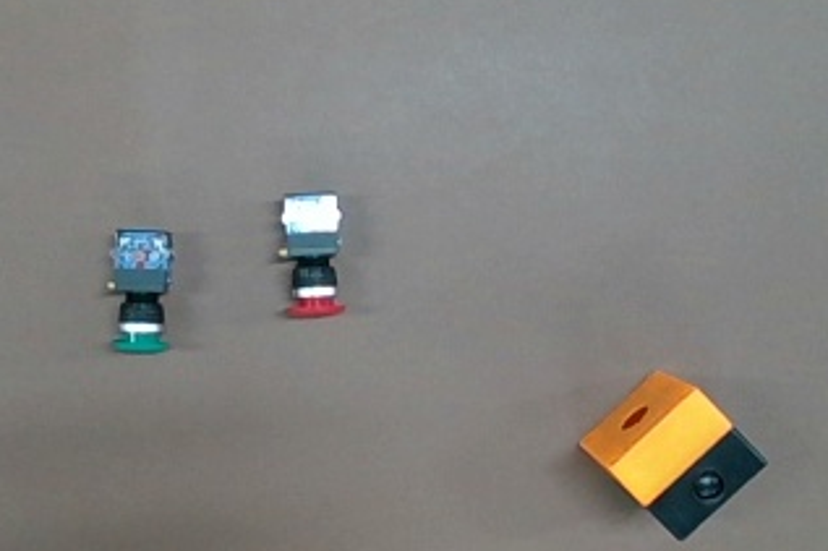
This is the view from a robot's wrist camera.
The orange block @ 656,434: how wide? Roughly is fine. Write numbers in words.
seventy-three millimetres
what is distance of the orange block @ 656,434 to the camera
Roughly is fine. Write numbers in words.
six hundred four millimetres
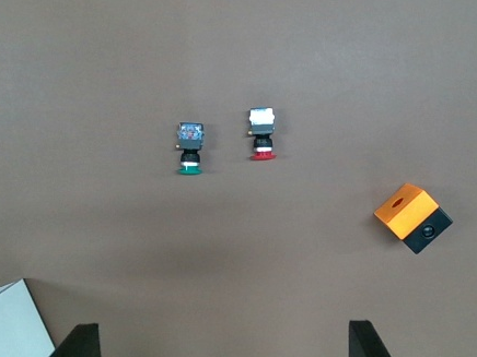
what is distance of the orange block @ 409,206 to the camera
Roughly is fine. Write numbers in words.
six hundred millimetres
